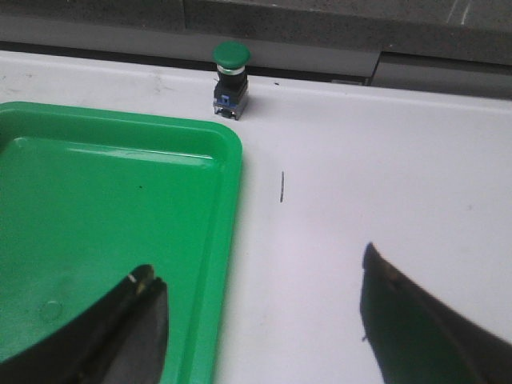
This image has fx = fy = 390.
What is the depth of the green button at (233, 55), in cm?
39.0
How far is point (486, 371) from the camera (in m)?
0.061
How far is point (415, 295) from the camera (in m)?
0.088
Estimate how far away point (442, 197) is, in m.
0.396
